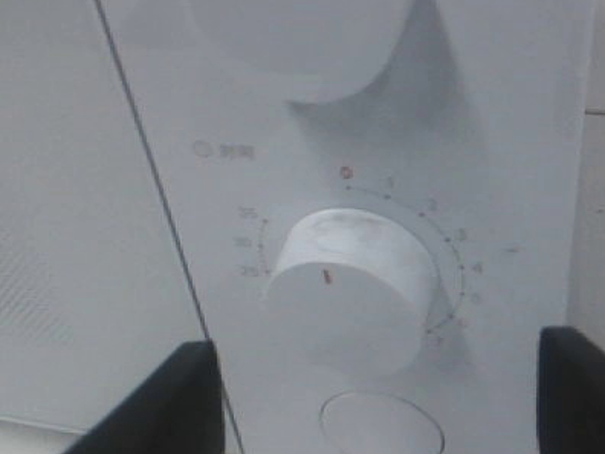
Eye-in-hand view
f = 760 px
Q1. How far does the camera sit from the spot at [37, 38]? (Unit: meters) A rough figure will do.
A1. ~0.16 m.

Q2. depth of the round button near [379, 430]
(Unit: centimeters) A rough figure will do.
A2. ~22 cm.

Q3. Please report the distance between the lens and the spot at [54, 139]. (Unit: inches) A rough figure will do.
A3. ~7 in.

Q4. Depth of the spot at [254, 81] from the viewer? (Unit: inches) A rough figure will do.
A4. ~5 in.

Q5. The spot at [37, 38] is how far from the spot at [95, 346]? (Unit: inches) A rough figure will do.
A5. ~4 in.

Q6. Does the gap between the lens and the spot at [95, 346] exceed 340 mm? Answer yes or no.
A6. No.

